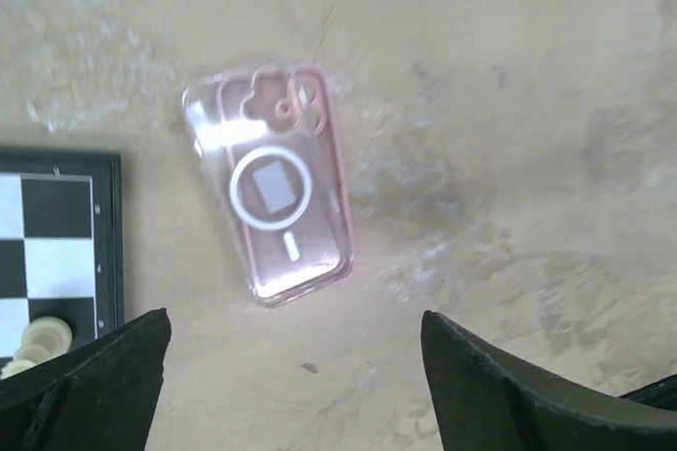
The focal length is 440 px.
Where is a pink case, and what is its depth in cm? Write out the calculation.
Position in the image: (283, 190)
Opposite edges: (246, 69), (321, 286)
Size in the image = sqrt((321 - 246)^2 + (286 - 69)^2) = 230 px
Physical size ≈ 15.8 cm
Distance = focal length * physical size / size in the image = 440 * 15.8 / 230 = 30.2 cm
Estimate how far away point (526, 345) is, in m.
0.400
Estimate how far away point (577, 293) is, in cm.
40.6
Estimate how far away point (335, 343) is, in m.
0.340
